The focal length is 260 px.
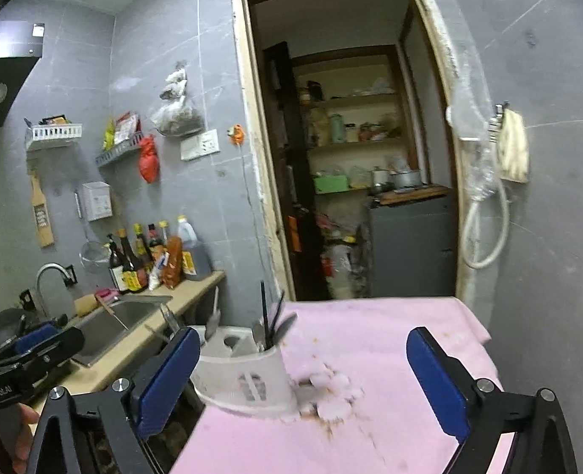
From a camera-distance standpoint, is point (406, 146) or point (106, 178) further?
point (406, 146)

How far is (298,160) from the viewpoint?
169.6 cm

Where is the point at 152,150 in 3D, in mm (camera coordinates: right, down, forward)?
(-570, -363, 920)

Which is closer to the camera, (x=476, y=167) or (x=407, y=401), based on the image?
(x=407, y=401)

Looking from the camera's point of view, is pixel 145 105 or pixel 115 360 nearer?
pixel 115 360

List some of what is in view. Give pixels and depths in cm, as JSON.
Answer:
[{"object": "caddy", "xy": [248, 378], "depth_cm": 30.2}, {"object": "cloth", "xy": [341, 458], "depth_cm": 23.3}]

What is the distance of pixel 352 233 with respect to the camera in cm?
212.8

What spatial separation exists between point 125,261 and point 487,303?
1444 millimetres

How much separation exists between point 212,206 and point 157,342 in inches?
21.24

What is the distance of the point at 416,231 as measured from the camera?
1.140 metres

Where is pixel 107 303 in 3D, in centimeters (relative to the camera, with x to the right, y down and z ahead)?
(-75.9, 25.2, 85.0)

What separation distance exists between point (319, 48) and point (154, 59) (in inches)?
55.95

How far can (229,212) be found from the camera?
94.7 centimetres

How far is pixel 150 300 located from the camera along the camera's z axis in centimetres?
82.1

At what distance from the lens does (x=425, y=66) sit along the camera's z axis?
3.888ft

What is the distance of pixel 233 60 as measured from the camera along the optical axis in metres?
0.792

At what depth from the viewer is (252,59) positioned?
80.5 centimetres
